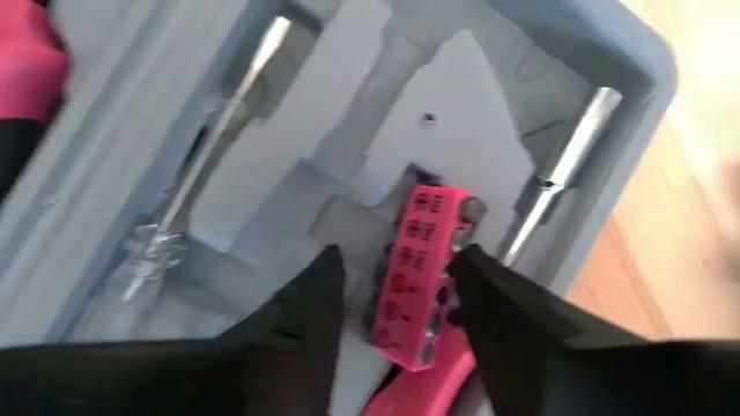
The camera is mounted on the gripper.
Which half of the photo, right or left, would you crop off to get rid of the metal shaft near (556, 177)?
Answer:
right
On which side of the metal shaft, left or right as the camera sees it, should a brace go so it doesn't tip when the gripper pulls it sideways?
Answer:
left
